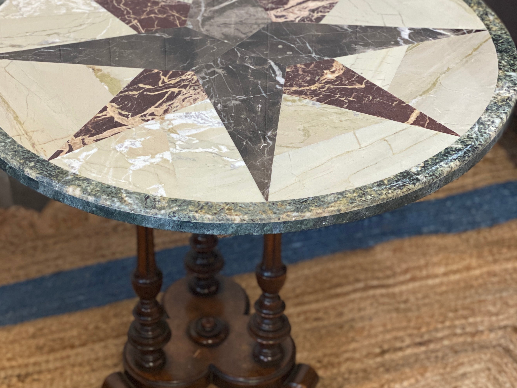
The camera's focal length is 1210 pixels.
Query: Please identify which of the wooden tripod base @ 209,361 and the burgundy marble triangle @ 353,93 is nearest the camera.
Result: the burgundy marble triangle
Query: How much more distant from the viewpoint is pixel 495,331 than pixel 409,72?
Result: 1.3 ft
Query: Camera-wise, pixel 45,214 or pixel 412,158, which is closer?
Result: pixel 412,158
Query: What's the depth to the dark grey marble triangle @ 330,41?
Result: 4.6 ft
